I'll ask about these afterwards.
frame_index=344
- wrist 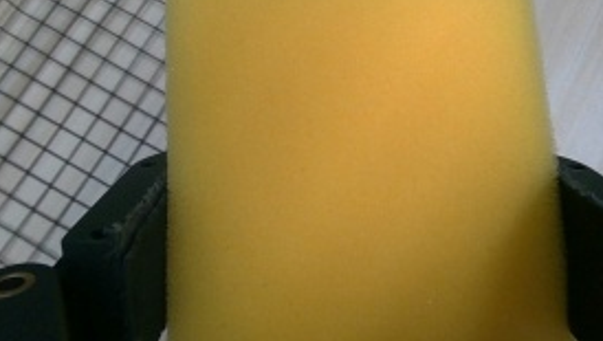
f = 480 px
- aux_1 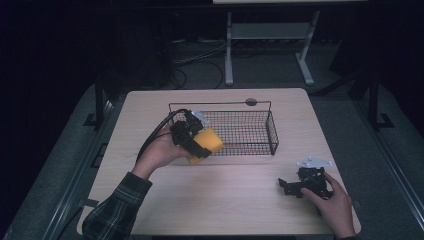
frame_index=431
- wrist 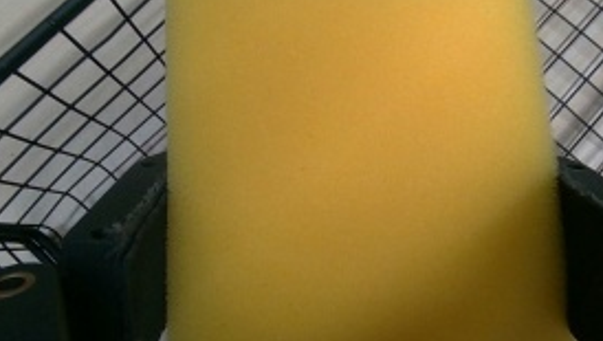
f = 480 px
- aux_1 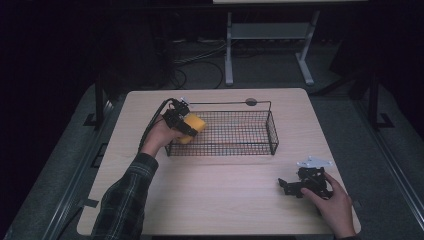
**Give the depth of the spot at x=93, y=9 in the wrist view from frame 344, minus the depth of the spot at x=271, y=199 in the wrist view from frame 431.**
0.162 m

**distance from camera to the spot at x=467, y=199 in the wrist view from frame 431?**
0.080 m

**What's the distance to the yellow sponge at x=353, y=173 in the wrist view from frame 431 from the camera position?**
0.080 m

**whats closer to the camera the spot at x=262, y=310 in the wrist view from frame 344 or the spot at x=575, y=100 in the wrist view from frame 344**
the spot at x=262, y=310 in the wrist view from frame 344

